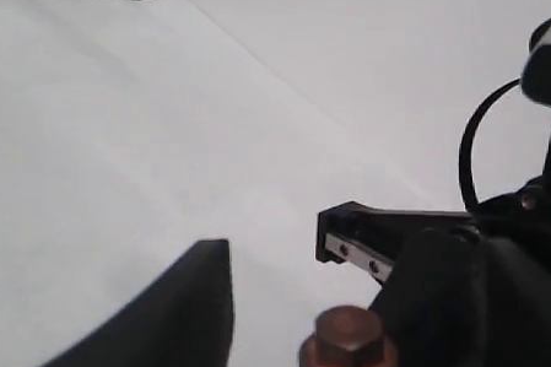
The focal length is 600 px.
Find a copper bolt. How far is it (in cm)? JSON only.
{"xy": [347, 359], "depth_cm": 11.8}
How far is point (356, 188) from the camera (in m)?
0.628
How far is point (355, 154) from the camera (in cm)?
71.4
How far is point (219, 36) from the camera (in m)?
0.778
